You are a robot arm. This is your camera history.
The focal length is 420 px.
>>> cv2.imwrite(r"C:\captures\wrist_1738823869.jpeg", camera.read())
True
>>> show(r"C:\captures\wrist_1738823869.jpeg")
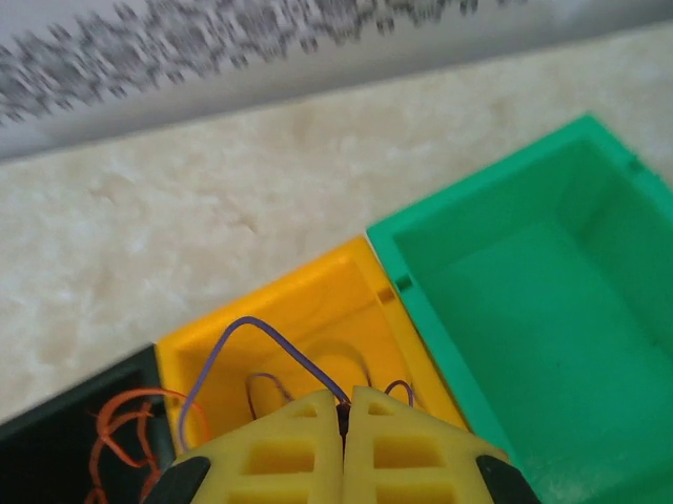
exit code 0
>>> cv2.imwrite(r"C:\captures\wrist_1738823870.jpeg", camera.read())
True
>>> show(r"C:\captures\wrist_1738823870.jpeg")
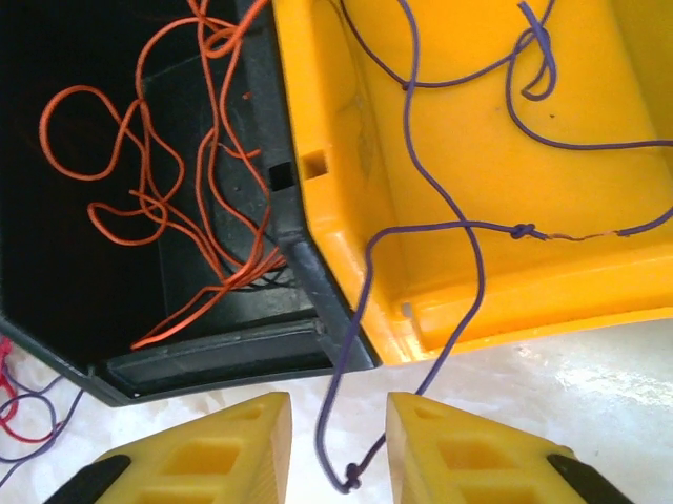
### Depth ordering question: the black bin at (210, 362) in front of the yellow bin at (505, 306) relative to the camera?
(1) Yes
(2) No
(2)

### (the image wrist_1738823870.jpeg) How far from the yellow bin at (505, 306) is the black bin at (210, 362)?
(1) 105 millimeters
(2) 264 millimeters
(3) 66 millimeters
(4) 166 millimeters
(1)

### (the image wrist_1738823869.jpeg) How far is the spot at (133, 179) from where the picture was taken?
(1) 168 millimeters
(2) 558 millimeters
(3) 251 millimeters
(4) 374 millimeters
(4)

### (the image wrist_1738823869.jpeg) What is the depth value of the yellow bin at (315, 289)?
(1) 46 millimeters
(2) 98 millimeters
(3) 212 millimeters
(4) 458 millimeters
(3)

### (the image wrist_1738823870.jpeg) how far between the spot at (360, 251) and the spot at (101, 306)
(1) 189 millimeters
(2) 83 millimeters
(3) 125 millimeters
(3)

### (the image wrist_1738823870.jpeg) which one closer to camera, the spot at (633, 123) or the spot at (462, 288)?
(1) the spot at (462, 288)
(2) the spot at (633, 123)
(1)

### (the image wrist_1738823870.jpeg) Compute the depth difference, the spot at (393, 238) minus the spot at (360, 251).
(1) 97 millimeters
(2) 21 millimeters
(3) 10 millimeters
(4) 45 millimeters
(4)

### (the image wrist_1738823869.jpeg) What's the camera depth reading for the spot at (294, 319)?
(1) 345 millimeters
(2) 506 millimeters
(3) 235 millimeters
(3)

